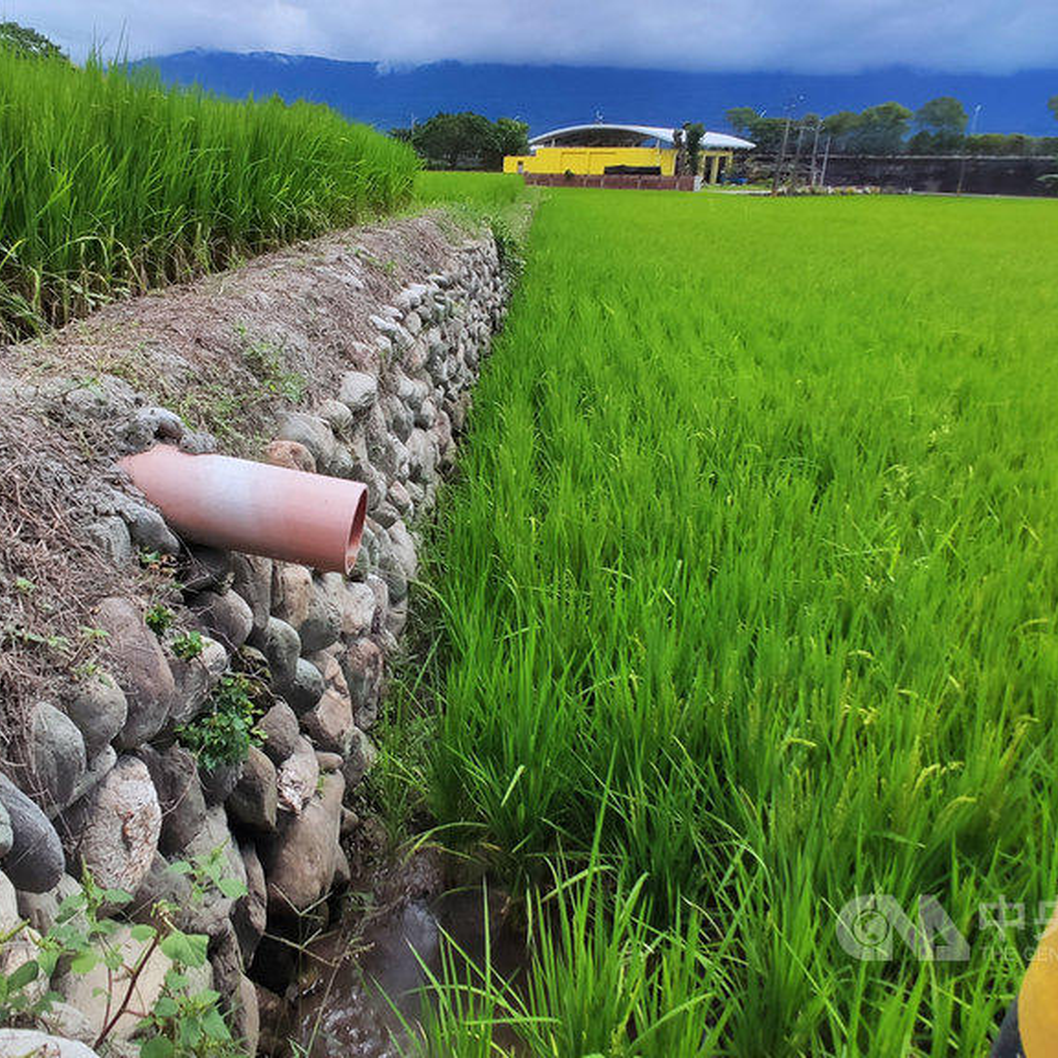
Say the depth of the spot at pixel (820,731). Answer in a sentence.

The camera is separated from the spot at pixel (820,731) by 11.2 ft.

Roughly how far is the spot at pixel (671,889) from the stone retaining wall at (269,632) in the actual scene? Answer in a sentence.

The distance from the spot at pixel (671,889) to the stone retaining wall at (269,632) is 4.9 ft.

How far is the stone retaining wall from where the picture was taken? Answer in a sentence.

The stone retaining wall appears at a camera distance of 11.5 ft.

